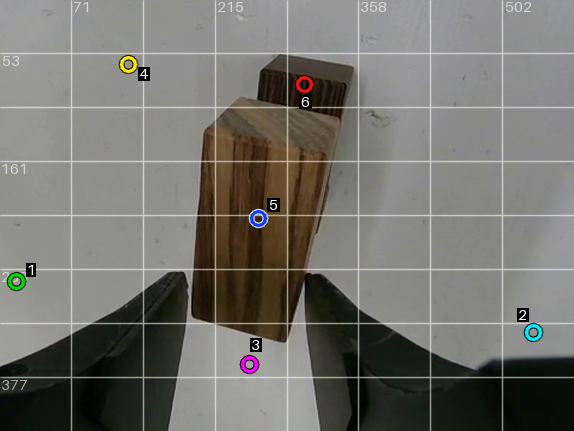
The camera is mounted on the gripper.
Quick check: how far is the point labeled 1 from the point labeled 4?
Roughly 164 millimetres.

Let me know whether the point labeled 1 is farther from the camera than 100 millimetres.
Yes.

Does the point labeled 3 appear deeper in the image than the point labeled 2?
Yes.

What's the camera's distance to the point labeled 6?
Roughly 157 millimetres.

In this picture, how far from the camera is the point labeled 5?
Roughly 117 millimetres.

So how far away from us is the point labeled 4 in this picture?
Roughly 195 millimetres.

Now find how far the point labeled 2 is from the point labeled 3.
Roughly 147 millimetres.

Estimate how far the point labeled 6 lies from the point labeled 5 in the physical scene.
Roughly 61 millimetres.

